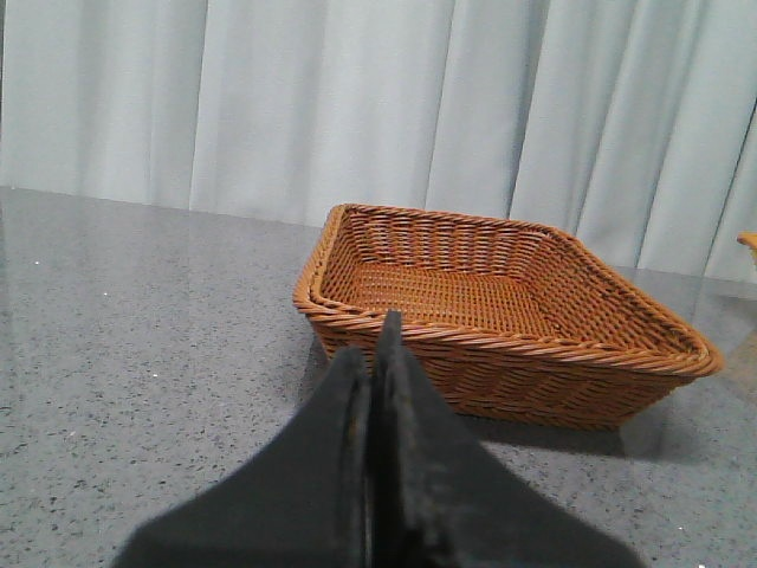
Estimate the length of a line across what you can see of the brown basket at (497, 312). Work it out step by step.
True size ≈ 23.9 cm
Edges: (294, 293), (714, 345)
Size in the image = √((714 − 294)² + (345 − 293)²) = 423 px
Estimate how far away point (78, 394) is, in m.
0.318
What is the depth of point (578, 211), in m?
0.789
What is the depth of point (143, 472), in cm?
26.4
